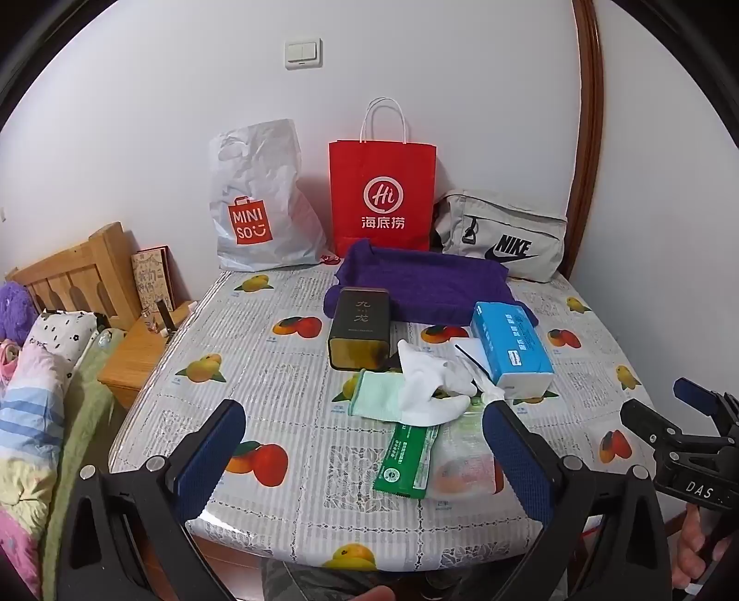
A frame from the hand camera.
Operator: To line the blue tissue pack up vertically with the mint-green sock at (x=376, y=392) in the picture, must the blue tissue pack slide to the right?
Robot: no
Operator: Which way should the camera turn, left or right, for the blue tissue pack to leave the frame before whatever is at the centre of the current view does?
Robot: left
